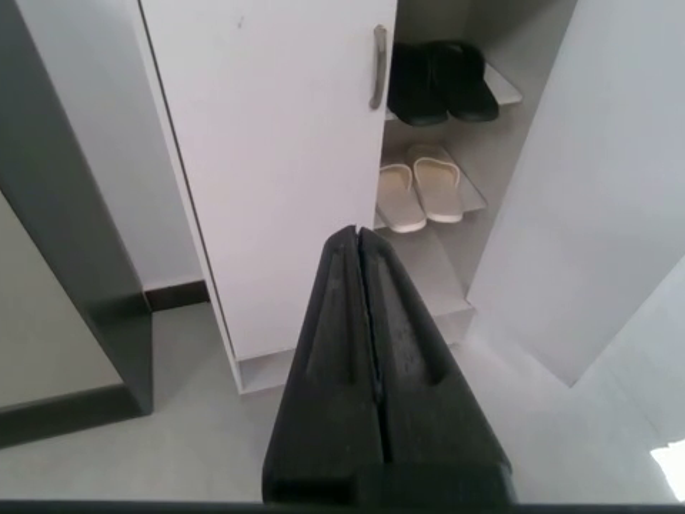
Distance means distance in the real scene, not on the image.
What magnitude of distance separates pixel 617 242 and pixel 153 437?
861 millimetres

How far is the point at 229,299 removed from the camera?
0.716m

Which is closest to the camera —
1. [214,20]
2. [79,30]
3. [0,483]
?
[214,20]

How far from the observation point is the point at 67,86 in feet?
2.261

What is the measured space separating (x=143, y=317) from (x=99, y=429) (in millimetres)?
236

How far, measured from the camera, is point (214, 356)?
3.337ft

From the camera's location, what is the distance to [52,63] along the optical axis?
2.171ft

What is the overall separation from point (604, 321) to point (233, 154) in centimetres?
57.0

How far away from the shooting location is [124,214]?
884 mm

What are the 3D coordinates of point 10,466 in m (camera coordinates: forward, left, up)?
(0.844, 0.625, -0.394)

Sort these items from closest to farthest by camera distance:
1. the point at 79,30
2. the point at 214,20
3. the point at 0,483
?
the point at 214,20 < the point at 79,30 < the point at 0,483

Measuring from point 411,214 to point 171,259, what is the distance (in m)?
0.531

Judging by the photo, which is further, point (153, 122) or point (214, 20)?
point (153, 122)

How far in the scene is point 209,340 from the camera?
1038 mm

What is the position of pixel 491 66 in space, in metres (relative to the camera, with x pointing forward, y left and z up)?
(0.751, -0.233, 0.299)

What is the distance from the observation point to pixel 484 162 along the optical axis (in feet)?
2.694

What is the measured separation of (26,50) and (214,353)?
0.656 metres

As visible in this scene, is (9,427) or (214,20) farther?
(9,427)

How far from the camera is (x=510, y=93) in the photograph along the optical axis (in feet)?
2.282

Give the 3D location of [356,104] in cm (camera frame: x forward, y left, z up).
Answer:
(53.6, -1.5, 17.2)

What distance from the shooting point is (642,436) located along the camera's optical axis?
0.934m

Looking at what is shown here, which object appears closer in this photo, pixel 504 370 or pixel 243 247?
pixel 243 247

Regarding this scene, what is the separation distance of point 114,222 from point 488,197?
0.696 meters
